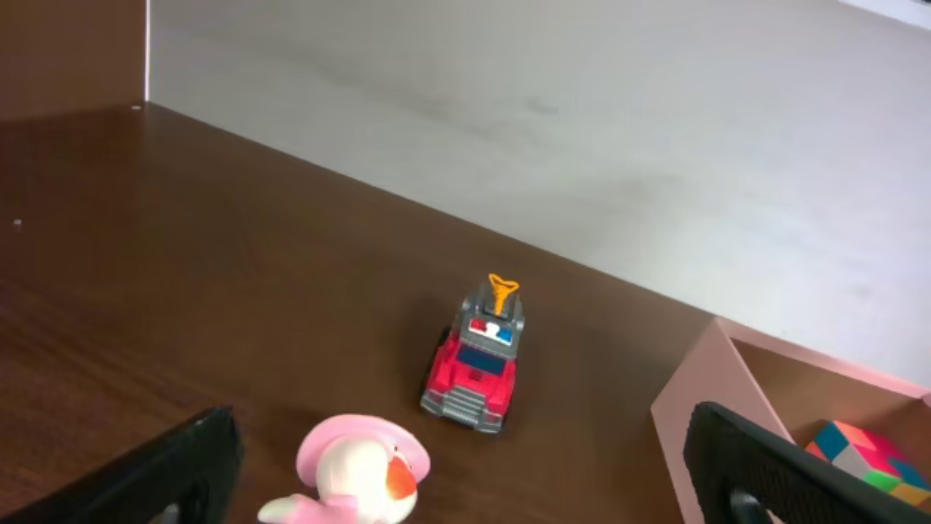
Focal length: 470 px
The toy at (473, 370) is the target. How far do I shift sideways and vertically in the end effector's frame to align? 0.2in right and 5.1in down.
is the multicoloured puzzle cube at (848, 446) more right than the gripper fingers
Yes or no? Yes.
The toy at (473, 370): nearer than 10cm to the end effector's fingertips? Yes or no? No.
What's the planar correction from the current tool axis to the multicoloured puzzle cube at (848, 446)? 11.7in right and 8.5in down.
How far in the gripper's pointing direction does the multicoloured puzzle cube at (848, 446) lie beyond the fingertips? 7.6in.
